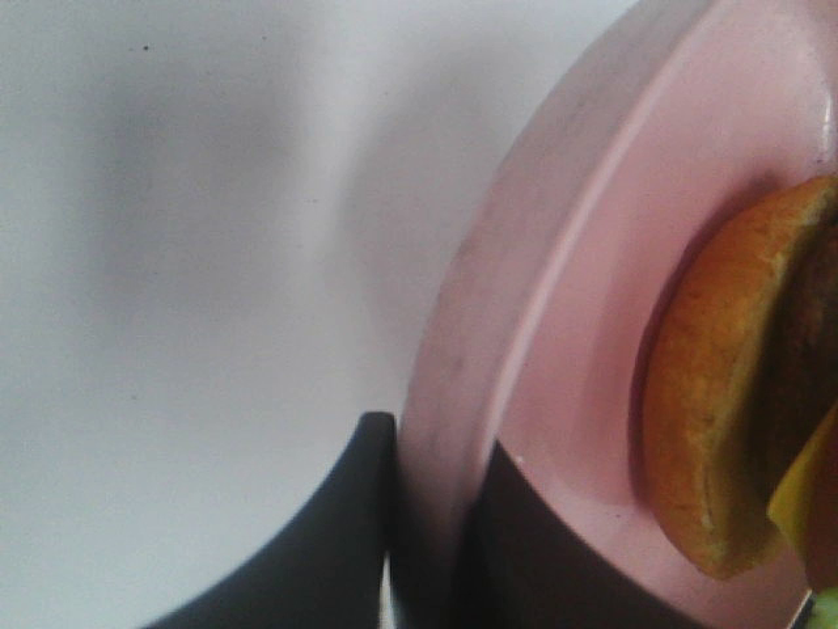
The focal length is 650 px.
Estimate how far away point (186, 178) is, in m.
0.151
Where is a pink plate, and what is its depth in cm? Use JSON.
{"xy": [564, 303], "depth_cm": 13.1}
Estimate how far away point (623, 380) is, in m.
0.152
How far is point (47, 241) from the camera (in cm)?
13.7
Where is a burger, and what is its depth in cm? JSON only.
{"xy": [714, 408], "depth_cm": 13.9}
